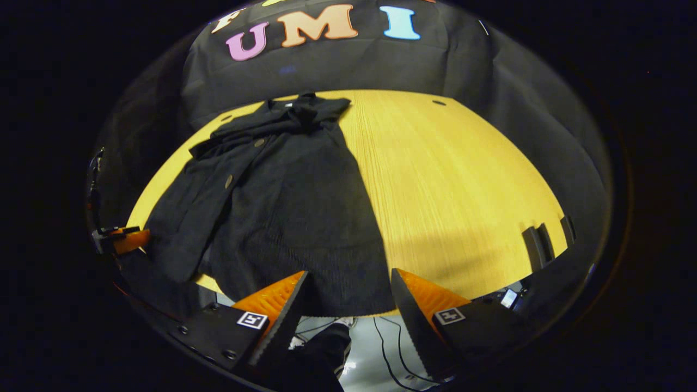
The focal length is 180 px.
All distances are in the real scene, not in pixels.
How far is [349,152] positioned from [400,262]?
0.192 m

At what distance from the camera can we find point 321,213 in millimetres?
195

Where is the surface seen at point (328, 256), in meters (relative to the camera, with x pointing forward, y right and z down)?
(0.166, -0.015, 0.047)

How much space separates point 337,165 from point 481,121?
1.811ft

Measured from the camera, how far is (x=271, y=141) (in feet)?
0.941

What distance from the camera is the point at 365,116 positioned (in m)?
0.365

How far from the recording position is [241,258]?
0.163 metres

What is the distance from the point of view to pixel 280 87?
0.668 meters

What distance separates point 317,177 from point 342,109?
281 millimetres

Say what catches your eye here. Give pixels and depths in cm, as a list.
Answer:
- garment [283,196]: 21.4 cm

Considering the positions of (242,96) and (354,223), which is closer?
(354,223)

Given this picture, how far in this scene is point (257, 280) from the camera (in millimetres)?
149

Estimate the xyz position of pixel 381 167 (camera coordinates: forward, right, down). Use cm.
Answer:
(24.0, 5.2, -7.2)

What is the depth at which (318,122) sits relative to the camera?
1.010 ft

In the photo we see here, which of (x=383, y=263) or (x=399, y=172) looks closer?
(x=383, y=263)

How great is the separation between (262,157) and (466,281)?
34.1cm

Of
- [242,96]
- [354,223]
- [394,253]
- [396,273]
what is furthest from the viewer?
[242,96]

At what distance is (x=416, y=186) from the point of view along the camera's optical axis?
0.215 m
